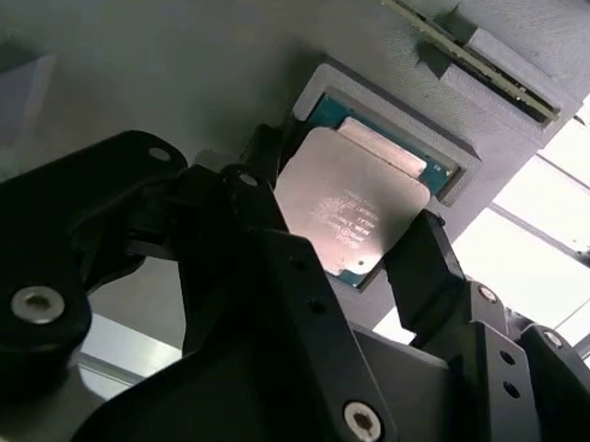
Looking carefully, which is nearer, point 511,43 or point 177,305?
point 511,43

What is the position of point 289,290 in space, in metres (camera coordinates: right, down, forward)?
(-0.001, 0.011, 0.078)

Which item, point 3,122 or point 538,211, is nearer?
point 3,122

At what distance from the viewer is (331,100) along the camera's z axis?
132 mm

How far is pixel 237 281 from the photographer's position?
0.292 feet

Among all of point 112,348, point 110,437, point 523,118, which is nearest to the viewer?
point 110,437

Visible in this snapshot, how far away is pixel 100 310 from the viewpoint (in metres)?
0.193

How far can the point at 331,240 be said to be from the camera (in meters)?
0.149

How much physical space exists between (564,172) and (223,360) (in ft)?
0.464

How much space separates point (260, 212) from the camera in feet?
0.330

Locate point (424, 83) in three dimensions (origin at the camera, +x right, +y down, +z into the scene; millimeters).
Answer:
(38, -41, 139)

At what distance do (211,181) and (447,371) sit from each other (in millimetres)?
66

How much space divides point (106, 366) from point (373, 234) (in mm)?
146

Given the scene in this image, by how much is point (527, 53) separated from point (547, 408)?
0.095 m

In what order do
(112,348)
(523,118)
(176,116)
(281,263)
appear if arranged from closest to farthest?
(281,263)
(523,118)
(176,116)
(112,348)

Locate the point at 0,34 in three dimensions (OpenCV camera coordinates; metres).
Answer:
(-0.086, -0.055, 0.140)

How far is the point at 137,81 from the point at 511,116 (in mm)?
107

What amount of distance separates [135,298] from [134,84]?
8.5cm

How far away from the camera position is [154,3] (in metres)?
0.133

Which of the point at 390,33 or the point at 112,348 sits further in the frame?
the point at 112,348

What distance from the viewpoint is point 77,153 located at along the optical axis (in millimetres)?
93

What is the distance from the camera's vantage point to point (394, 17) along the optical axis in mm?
131

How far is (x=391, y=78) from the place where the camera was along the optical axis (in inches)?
5.48
